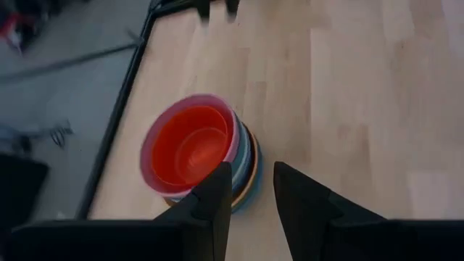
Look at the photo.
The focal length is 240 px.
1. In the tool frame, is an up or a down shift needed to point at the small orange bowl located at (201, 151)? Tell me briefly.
It's down in the gripper's frame.
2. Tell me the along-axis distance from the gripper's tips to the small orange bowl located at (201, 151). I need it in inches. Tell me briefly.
Approximately 9.0 inches.
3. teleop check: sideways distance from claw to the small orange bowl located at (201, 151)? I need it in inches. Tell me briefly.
Something like 2.3 inches to the left.
